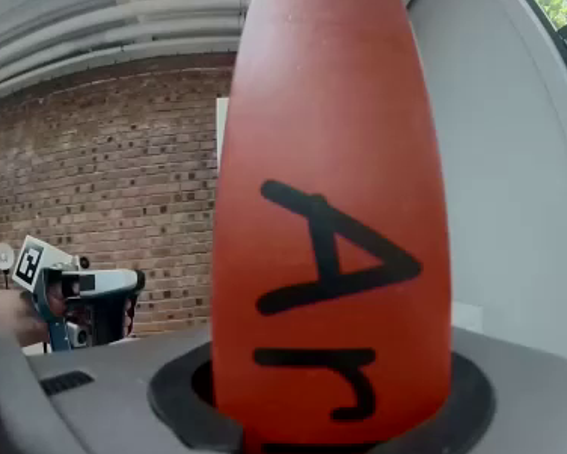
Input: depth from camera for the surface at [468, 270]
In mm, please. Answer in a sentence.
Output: Measured from the camera, the surface at [468, 270] is 1078 mm away.
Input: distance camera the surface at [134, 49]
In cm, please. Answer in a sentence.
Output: In this image, the depth of the surface at [134, 49] is roughly 115.3 cm.
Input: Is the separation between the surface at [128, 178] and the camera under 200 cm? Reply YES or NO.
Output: YES
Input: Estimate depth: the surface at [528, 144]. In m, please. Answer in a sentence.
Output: The depth of the surface at [528, 144] is 0.619 m.
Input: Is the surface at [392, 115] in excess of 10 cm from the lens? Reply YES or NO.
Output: NO
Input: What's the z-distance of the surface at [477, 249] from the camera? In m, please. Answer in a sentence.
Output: The distance between the lens and the surface at [477, 249] is 1.002 m.
